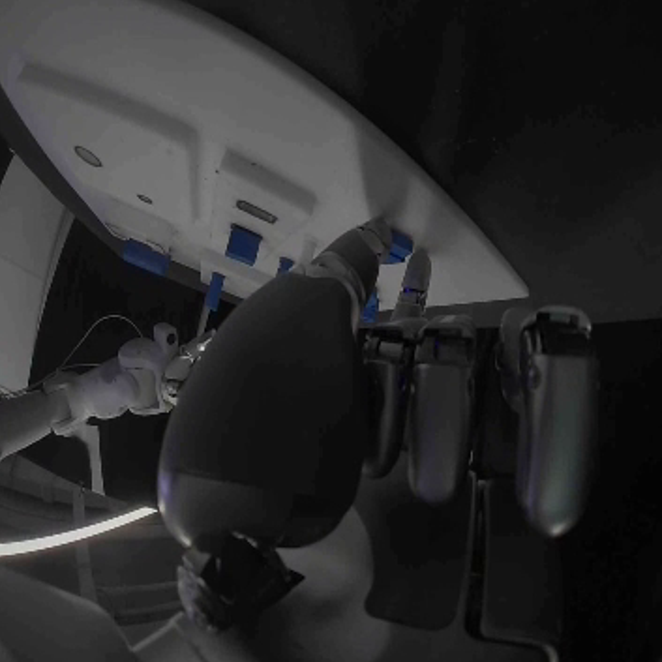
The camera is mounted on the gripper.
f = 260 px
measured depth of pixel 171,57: 0.06 metres
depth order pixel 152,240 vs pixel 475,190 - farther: pixel 152,240
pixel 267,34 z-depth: 0.06 metres
